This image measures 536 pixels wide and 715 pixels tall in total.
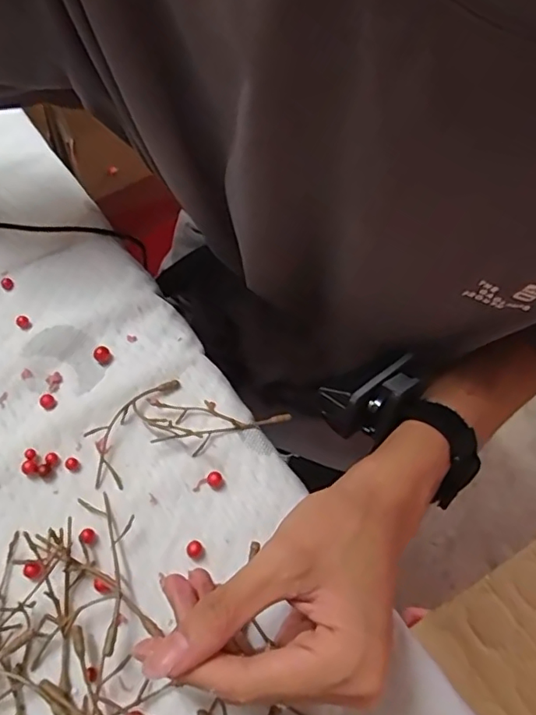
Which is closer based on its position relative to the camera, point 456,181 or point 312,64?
point 312,64

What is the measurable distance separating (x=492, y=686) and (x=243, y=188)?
0.50m

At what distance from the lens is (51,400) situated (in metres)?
0.33

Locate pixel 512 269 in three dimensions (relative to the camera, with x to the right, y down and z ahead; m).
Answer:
(0.122, -0.044, 0.280)

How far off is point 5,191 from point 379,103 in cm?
32.0

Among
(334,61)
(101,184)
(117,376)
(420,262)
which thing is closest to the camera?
(334,61)

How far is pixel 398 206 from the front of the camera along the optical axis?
26.3cm

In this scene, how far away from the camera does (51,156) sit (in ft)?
1.50

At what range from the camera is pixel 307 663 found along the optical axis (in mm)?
209

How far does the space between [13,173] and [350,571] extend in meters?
0.39

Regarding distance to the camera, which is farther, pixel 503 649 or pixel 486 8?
pixel 503 649

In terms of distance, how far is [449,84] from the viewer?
21.4 centimetres

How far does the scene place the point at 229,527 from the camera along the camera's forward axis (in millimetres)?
299

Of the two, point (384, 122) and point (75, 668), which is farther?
point (75, 668)

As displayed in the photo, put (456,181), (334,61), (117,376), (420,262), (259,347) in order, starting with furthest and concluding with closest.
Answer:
(259,347)
(117,376)
(420,262)
(456,181)
(334,61)

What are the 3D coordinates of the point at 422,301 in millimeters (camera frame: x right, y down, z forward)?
(87, -32, 317)

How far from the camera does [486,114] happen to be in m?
0.22

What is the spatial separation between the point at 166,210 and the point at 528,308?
21.53 inches

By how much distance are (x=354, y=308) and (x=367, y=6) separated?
0.551ft

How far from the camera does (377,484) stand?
27.3 centimetres

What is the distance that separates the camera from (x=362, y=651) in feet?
0.69

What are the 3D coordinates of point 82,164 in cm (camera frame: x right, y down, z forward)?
(-20.7, -21.5, 62.8)

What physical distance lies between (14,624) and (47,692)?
1.46 inches
